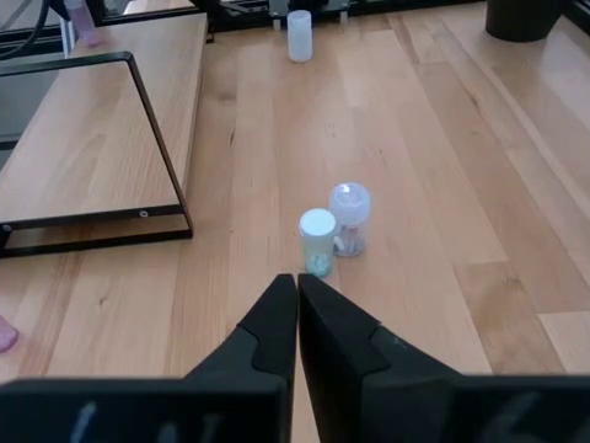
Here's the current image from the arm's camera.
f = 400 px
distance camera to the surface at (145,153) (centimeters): 39
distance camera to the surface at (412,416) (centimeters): 5
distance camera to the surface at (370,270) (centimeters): 34
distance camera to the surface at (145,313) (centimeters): 33
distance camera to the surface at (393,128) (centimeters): 46
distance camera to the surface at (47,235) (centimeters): 39
